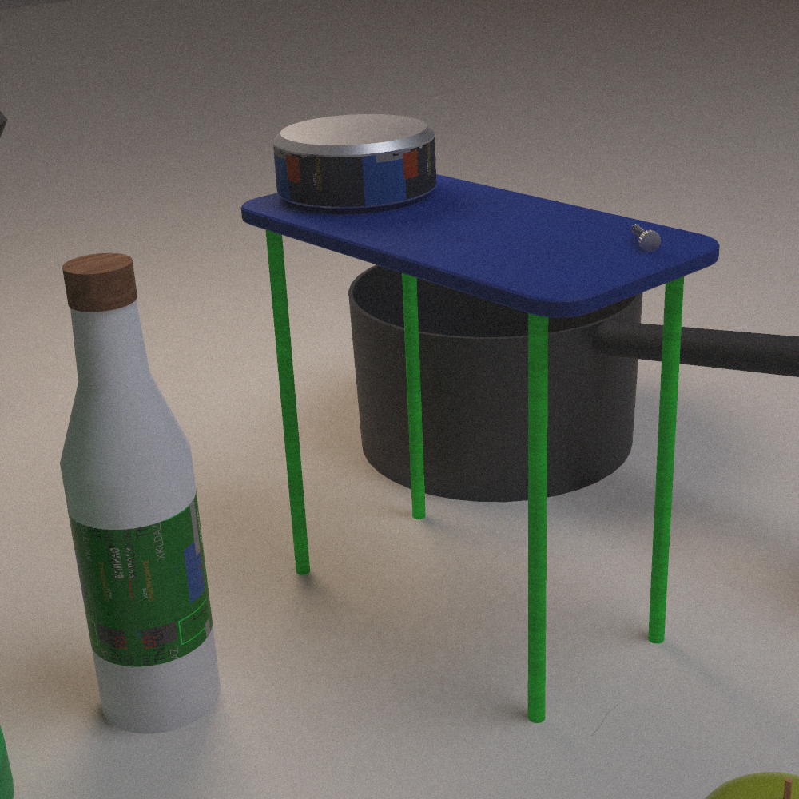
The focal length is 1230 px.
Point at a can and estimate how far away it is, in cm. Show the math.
Pixel: (355, 163)
Edges: (274, 166), (435, 161)
Size in pixels = sqrt((435 - 274)^2 + (166 - 161)^2) = 161 px
Physical size ≈ 8.3 cm
Depth = focal length * physical size / size in pixels = 1230 * 8.3 / 161 = 63.4 cm
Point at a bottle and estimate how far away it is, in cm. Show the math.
Pixel: (133, 515)
Edges: (99, 253), (160, 732)
Size in pixels = sqrt((160 - 99)^2 + (732 - 253)^2) = 483 px
Physical size ≈ 23.5 cm
Depth = focal length * physical size / size in pixels = 1230 * 23.5 / 483 = 59.8 cm
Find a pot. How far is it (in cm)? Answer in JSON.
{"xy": [494, 385], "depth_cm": 76.5}
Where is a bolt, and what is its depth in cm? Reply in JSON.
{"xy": [646, 238], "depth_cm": 54.4}
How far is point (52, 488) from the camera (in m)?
0.845
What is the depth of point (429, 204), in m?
0.635
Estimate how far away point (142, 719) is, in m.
0.600
